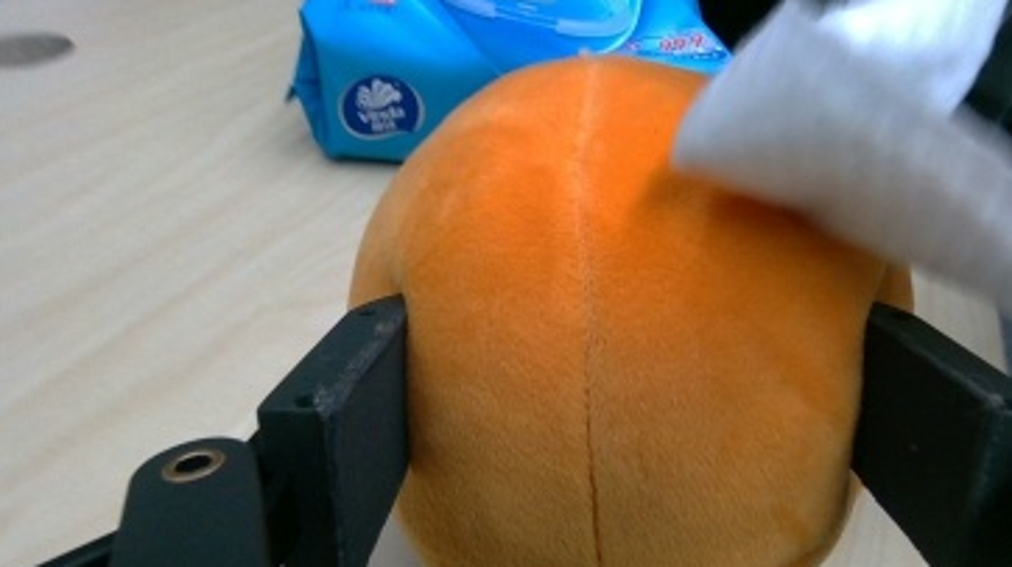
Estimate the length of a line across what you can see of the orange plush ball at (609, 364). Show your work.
True span ≈ 8.3 cm
Edges: (401, 170), (818, 559)
Span in the image = √((818 - 401)² + (559 - 170)²) = 570 px
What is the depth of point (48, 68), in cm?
32.2
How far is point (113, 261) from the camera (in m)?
0.223
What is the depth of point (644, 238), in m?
0.076
